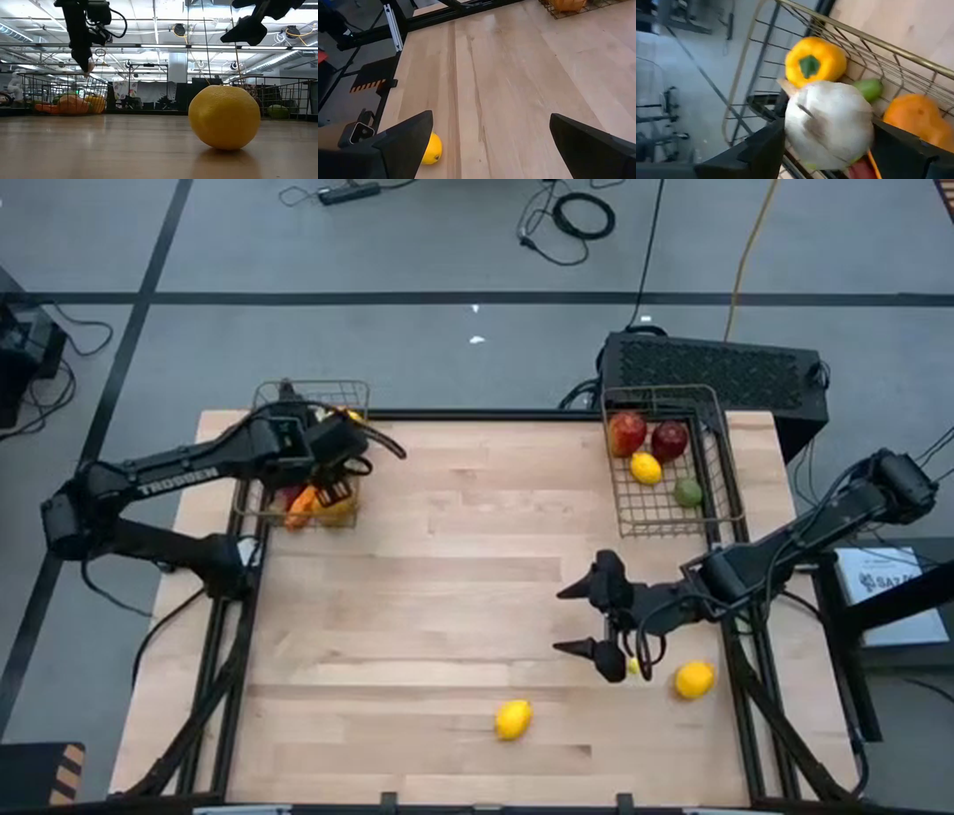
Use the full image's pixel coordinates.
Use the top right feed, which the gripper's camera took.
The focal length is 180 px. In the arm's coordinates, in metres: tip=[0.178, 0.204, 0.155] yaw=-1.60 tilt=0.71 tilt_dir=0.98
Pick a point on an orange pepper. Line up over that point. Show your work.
Orange pepper: pixel (916, 120)
Going straight down, the gripper lands at: (825, 128)
Gap right in the image ≈ 0.040 m
Gap up in the image ≈ -0.003 m
Image right, in the arm's axes = (cos(yaw), sin(yaw)) = (cos(-1.60), sin(-1.60)) = (-0.029, -1.000)
Image up, in the arm's axes = (-sin(yaw), cos(yaw)) = (1.000, -0.029)
Move = gap right * image right + gap up * image up = 0.040 * (-0.029, -1.000) + (-0.003) * (1.000, -0.029) = (-0.004, -0.040) m
New position = tip + move = (0.178, 0.204) + (-0.004, -0.040) = (0.174, 0.164) m
Length of the move = sqrt((-0.004)^2 + (-0.040)^2) = 0.040 m
Lined up already (within 0.02 m)? 0.040 >= 0.02, so no
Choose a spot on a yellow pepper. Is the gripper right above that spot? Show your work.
Yellow pepper: pixel (814, 61)
Going straight down, the gripper lands at: (825, 128)
Gap right in the image ≈ -0.069 m
Gap up in the image ≈ 0.066 m
Image right, in the arm's axes = (cos(yaw), sin(yaw)) = (cos(-1.60), sin(-1.60)) = (-0.029, -1.000)
Image up, in the arm's axes = (-sin(yaw), cos(yaw)) = (1.000, -0.029)
Move = gap right * image right + gap up * image up = -0.069 * (-0.029, -1.000) + 0.066 * (1.000, -0.029) = (0.068, 0.067) m
New position = tip + move = (0.178, 0.204) + (0.068, 0.067) = (0.246, 0.271) m
Length of the move = sqrt(0.068^2 + 0.067^2) = 0.095 m
Lined up (within 0.02 m)? 0.095 >= 0.02, so no
